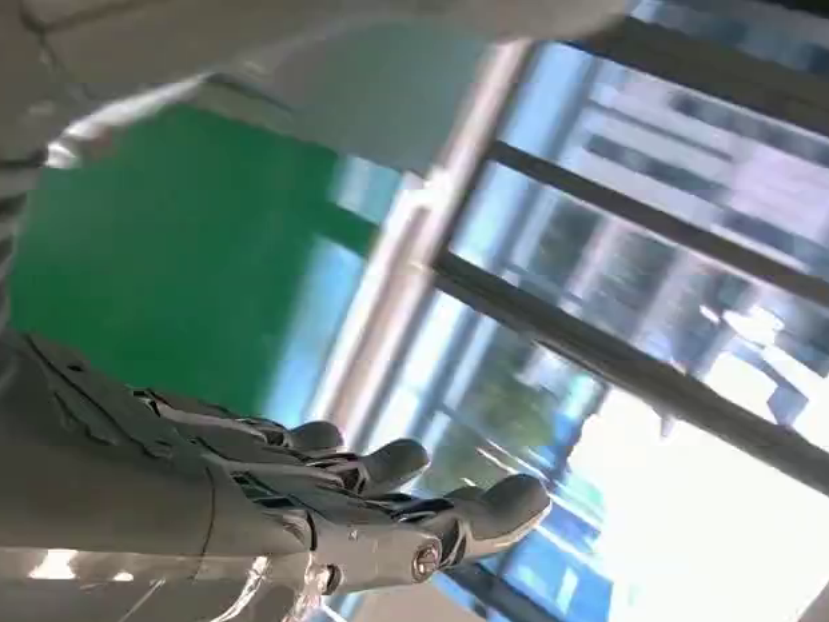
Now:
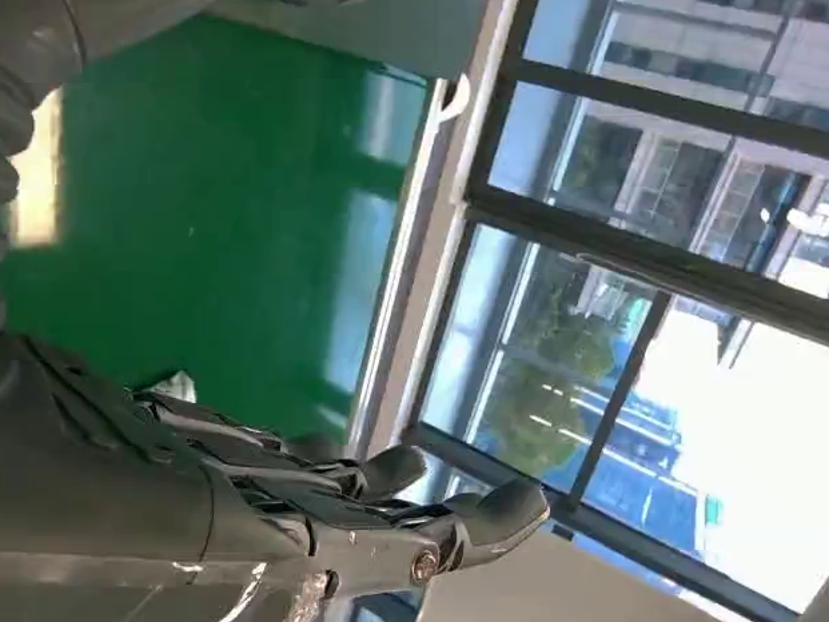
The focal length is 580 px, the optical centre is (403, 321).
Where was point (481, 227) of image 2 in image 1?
[440, 293]
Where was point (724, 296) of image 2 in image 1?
[658, 393]
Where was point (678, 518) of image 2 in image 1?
[593, 601]
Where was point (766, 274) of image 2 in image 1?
[698, 376]
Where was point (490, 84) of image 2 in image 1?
[468, 157]
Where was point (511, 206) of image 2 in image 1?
[472, 278]
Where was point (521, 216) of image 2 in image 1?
[480, 290]
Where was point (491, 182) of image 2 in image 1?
[456, 252]
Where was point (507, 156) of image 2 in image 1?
[475, 230]
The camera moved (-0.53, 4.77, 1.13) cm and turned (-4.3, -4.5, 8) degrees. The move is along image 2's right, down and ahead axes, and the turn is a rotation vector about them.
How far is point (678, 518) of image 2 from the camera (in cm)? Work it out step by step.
Match in image 1: (593, 601)
Lens distortion: small
Without the rotation = (593, 601) rotated by (4.3, 4.5, -8) degrees = (673, 525)
Parallax in y = 525 - 518 = 7 px, too small to triangulate
Depth by eye ~ 292.9 cm
